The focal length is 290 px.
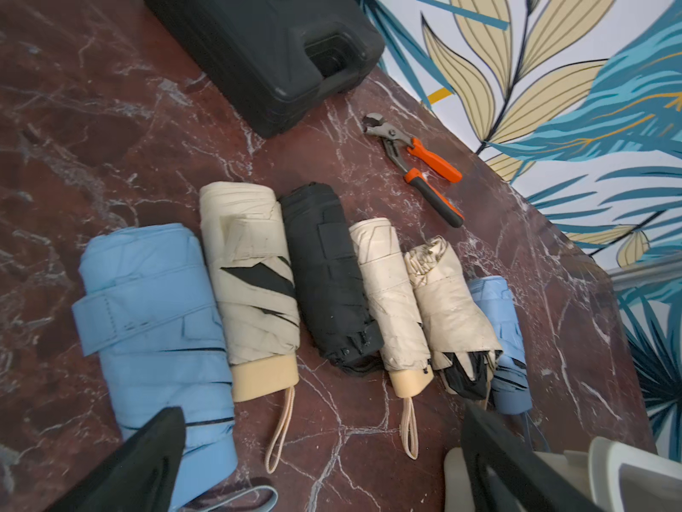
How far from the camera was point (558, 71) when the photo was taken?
48.7 centimetres

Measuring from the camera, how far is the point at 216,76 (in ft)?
0.922

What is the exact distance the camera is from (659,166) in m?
0.578

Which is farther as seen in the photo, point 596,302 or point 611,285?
point 611,285

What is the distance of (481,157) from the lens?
2.074ft

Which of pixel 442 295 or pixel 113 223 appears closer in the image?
pixel 113 223

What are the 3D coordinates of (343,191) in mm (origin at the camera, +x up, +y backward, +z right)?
(73, -352, 2)

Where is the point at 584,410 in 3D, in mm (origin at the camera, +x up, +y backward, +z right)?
(-236, -498, 393)

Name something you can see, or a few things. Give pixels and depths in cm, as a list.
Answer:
- blue umbrella [154, 310]: 16.8 cm

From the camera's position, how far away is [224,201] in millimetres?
222

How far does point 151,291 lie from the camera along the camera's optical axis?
0.558 ft

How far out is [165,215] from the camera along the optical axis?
0.227 meters

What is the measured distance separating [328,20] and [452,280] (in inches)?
12.31

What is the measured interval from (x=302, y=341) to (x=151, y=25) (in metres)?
0.332

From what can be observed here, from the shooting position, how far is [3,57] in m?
0.197

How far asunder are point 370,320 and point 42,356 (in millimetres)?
236

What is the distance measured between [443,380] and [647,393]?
0.677 meters

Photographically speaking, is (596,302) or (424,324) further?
(596,302)
